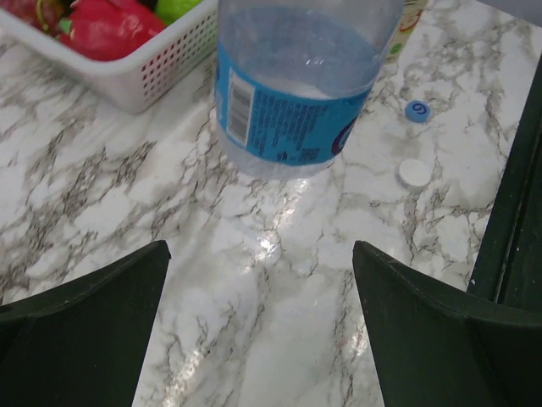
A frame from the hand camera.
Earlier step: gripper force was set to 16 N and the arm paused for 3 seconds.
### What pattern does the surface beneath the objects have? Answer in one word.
Marble

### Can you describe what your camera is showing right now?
A clear plastic bottle with a blue label is in front of my two dark gripper fingers, above a marbled surface with a white basket of colourful items and two small caps or discs nearby.

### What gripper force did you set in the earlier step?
I set the gripper force to 16 N.

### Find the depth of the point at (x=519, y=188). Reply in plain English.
41.5 cm from the camera.

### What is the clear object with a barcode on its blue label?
A plastic bottle

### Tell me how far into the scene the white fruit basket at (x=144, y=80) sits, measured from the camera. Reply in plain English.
About 34.9 cm.

